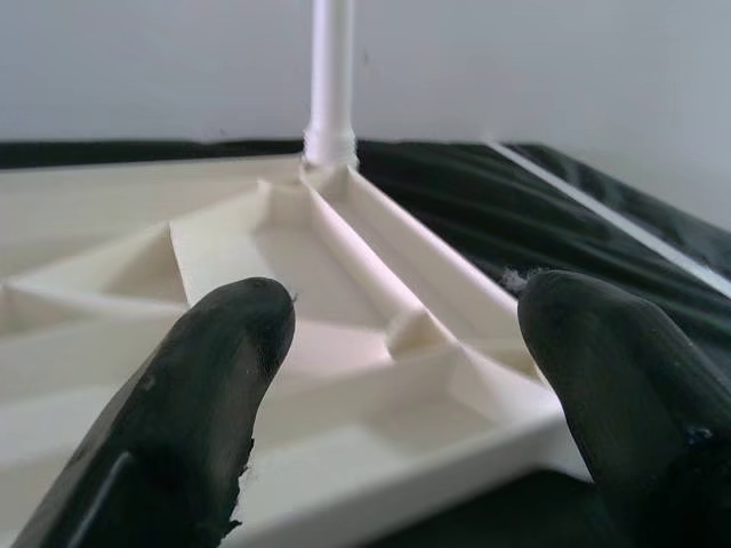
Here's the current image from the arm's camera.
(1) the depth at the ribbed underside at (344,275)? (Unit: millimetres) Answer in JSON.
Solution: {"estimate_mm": 317}
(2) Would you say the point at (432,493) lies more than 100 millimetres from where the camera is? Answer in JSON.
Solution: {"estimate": true}
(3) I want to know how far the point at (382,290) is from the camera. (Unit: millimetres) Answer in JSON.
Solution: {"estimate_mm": 273}
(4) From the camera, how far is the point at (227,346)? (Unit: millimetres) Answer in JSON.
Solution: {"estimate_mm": 71}
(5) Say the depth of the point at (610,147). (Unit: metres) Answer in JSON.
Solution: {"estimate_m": 0.792}
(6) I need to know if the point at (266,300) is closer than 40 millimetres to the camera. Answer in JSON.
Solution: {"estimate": false}
